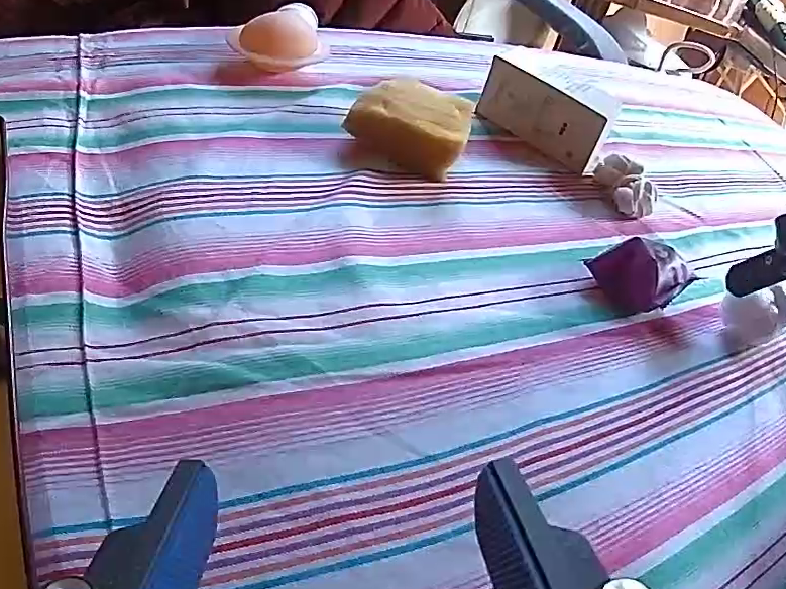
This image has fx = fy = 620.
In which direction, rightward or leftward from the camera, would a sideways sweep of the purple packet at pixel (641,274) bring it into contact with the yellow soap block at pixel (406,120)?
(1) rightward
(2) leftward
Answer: 2
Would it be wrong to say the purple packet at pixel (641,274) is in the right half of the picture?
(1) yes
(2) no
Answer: 2
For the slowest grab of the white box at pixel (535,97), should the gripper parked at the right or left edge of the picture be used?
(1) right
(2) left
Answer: 2
